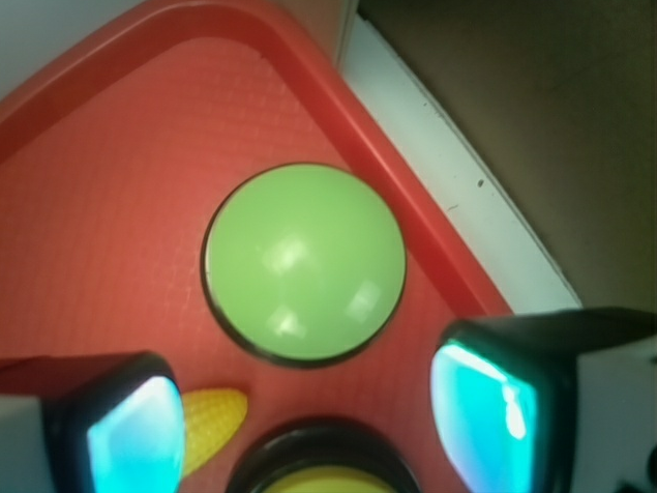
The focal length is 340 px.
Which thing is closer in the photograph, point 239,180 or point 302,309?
point 302,309

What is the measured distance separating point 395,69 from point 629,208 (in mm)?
124

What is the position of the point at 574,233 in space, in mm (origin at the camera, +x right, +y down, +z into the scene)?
(115, -6, 157)

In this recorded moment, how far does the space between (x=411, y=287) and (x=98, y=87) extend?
0.585 feet

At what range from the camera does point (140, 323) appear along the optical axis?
0.474 ft

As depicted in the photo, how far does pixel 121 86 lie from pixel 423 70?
15.1 centimetres

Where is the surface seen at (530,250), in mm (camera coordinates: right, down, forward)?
(104, 2, 176)

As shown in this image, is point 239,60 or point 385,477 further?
point 239,60

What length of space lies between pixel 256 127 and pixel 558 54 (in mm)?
125

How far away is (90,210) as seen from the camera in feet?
0.484

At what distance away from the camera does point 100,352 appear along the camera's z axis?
0.141m

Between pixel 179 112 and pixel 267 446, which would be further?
pixel 179 112

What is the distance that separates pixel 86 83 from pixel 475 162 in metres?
0.197

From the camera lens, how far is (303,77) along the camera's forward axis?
0.512ft

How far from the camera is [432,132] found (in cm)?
17.7

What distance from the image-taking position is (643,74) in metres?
0.096

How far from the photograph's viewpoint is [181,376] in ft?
0.473

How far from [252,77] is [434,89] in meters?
0.092

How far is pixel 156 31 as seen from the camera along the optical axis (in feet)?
0.505

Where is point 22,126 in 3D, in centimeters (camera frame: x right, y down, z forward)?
(-14.5, -5.7, 14.3)

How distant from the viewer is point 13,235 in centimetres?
14.2
